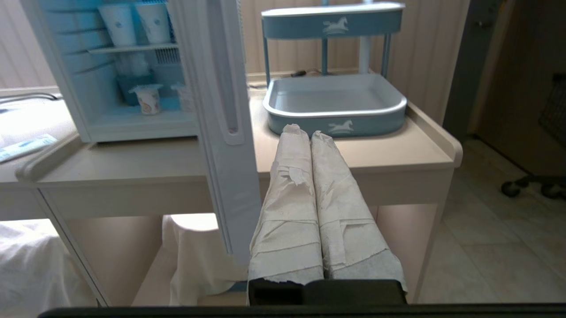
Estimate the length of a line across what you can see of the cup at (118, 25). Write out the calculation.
True size ≈ 5.8 cm
Opposite edges: (106, 27), (132, 23)
Size in pixels = √((132 - 106)² + (27 - 23)²) = 26 px
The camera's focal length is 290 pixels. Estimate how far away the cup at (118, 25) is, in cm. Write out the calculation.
Depth = focal length · true size / size in pixels = 290 · 5.8 / 26 = 64.7 cm
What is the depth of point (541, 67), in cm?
184.9
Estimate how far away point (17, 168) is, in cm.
60.6
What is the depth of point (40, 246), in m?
0.813
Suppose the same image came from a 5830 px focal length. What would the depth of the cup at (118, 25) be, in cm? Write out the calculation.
Depth = focal length · true size / size in pixels = 5830 · 5.8 / 26 = 1300.5 cm
